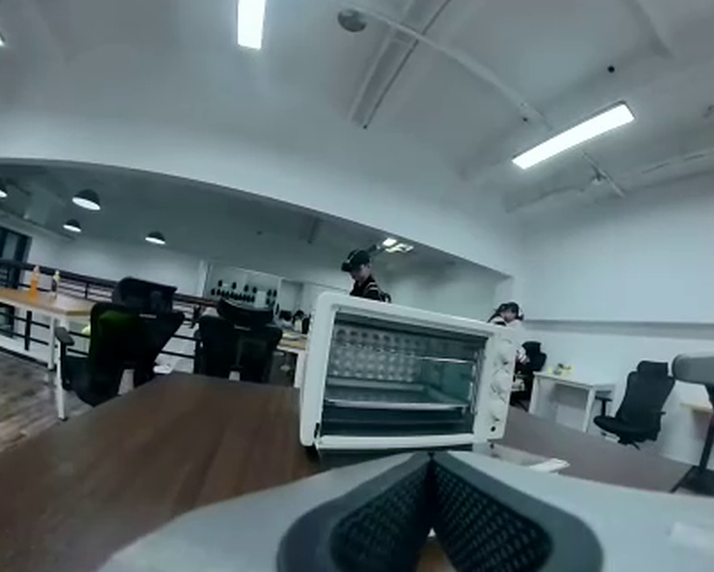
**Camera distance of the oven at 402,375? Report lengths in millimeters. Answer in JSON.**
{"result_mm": 685}

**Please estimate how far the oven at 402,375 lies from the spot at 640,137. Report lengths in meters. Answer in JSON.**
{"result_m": 2.961}

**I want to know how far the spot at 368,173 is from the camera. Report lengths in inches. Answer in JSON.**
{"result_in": 116.2}

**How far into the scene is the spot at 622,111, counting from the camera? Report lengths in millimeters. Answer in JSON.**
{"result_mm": 1090}

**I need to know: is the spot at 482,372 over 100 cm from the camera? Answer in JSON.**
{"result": false}

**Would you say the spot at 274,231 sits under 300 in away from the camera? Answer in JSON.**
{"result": true}

